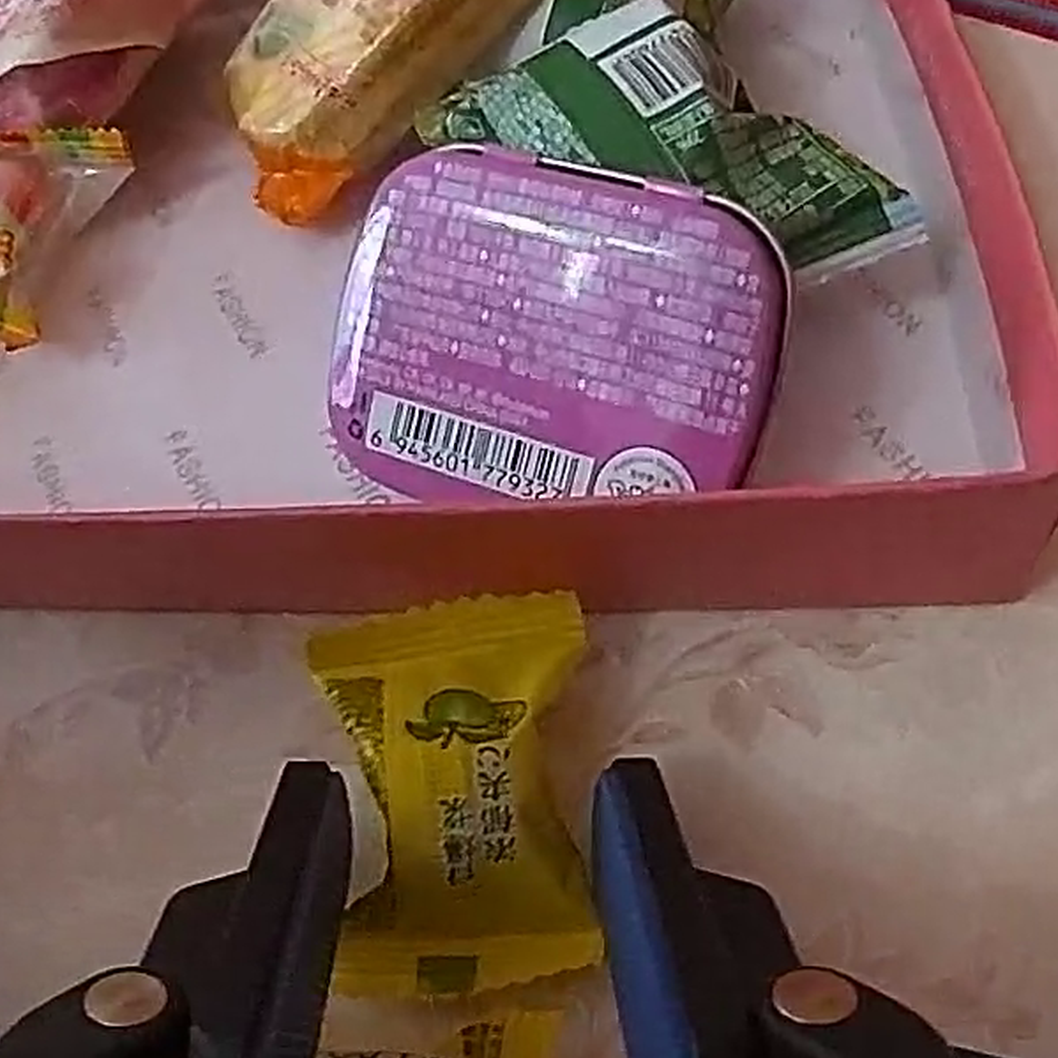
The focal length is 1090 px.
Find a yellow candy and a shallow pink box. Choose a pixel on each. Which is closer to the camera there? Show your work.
Yellow candy: pixel (438, 695), depth ≈ 12.3 cm
Shallow pink box: pixel (154, 454), depth ≈ 16.9 cm
Comparison: 12.3 < 16.9
Closer: yellow candy
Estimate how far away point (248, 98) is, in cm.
18.9
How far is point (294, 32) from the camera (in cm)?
18.4
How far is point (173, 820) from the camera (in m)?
0.136
